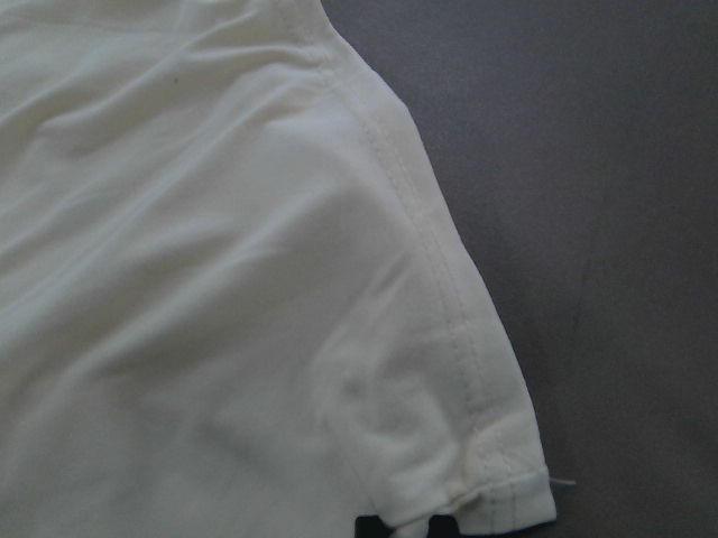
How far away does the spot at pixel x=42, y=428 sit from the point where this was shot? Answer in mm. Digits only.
180
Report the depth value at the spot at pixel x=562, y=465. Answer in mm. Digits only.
153
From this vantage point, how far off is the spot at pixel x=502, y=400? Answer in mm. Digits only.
155
